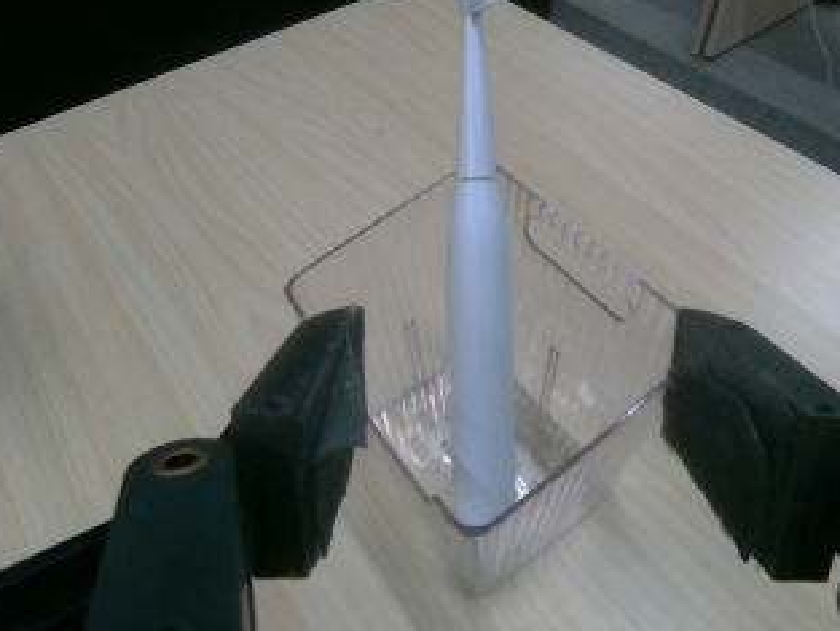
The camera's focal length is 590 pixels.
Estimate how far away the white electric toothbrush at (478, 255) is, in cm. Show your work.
Physical span: about 2.1 cm
Endpoints: (450, 256), (509, 255)
Apparent span = sqrt((509 - 450)^2 + (256 - 255)^2) = 59 px
Depth = focal length * physical span / apparent span = 590 * 2.1 / 59 = 21.0 cm
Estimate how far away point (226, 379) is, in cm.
29.8
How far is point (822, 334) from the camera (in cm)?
30.6
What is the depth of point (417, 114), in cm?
43.3
